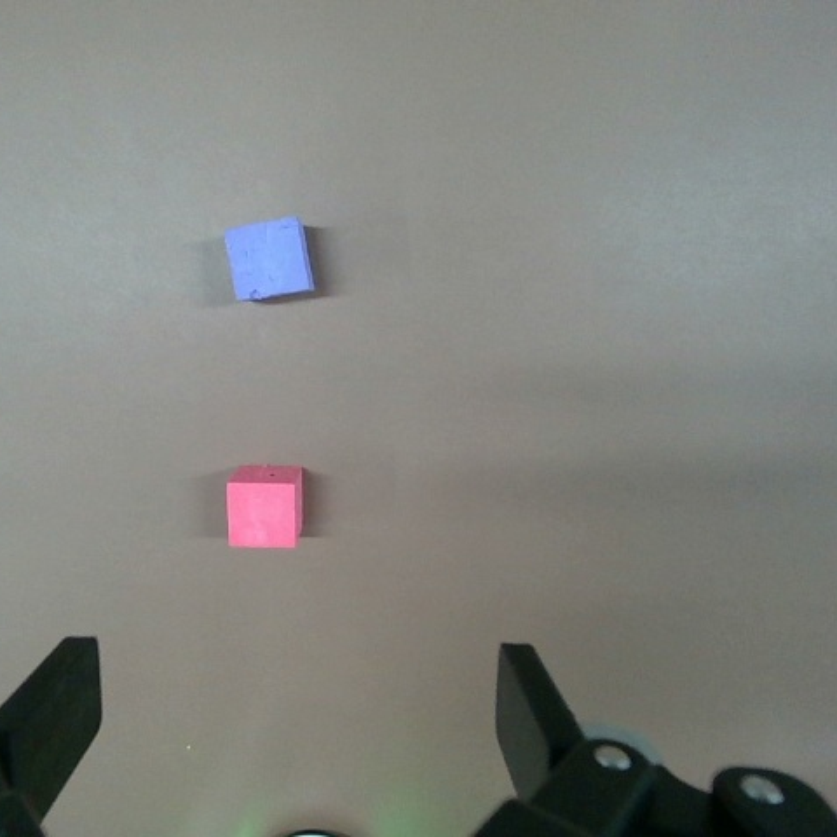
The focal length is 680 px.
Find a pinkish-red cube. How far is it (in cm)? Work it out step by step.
Pixel: (264, 492)
Edges: (265, 466), (265, 546)
Apparent span = 546 - 466 = 80 px
Actual span ~ 7.2 cm
Depth = focal length * actual span / apparent span = 680 * 7.2 / 80 = 61.2 cm
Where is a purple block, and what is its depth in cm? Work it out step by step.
Pixel: (269, 257)
Edges: (231, 266), (307, 252)
Apparent span = sqrt((307 - 231)**2 + (266 - 252)**2) = 77 px
Actual span ~ 6.3 cm
Depth = focal length * actual span / apparent span = 680 * 6.3 / 77 = 55.6 cm
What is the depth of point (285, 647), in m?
0.673
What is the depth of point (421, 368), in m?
0.617
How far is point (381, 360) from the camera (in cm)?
61.7
